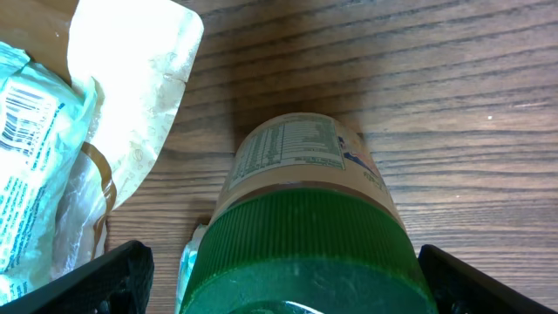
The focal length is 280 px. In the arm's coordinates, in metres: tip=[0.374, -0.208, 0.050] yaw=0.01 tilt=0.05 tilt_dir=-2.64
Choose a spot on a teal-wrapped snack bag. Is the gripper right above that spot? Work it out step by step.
Teal-wrapped snack bag: at (45, 113)
Where the gripper would land: (282, 173)
Error right in the picture ≈ -0.090 m
Error up in the picture ≈ 0.039 m
Picture right, in the arm's axes = (cos(yaw), sin(yaw)) = (cos(0.01), sin(0.01)) = (1.000, 0.010)
Picture up, in the arm's axes = (-sin(yaw), cos(yaw)) = (-0.010, 1.000)
Move = error right × picture right + error up × picture up = -0.090 × (1.000, 0.010) + 0.039 × (-0.010, 1.000) = (-0.090, 0.038) m
Target = tip + move = (0.374, -0.208) + (-0.090, 0.038) = (0.284, -0.170) m
Distance to move = √((-0.090)² + 0.038²) = 0.098 m
Lined up (within 0.02 m)? 0.098 ≥ 0.02, so no
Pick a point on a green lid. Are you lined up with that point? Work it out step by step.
Green lid: at (305, 247)
Where the gripper would land: (282, 173)
Error right in the picture ≈ 0.007 m
Error up in the picture ≈ 0.028 m, ignoring height (the point only appears below the landing spot because of the viewpoint)
Picture right, in the arm's axes = (cos(yaw), sin(yaw)) = (cos(0.01), sin(0.01)) = (1.000, 0.010)
Picture up, in the arm's axes = (-sin(yaw), cos(yaw)) = (-0.010, 1.000)
Move = error right × picture right + error up × picture up = 0.007 × (1.000, 0.010) + 0.028 × (-0.010, 1.000) = (0.007, 0.028) m
Target = tip + move = (0.374, -0.208) + (0.007, 0.028) = (0.381, -0.180) m
Distance to move = √(0.007² + 0.028²) = 0.029 m
Lined up (within 0.02 m)? 0.029 ≥ 0.02, so no
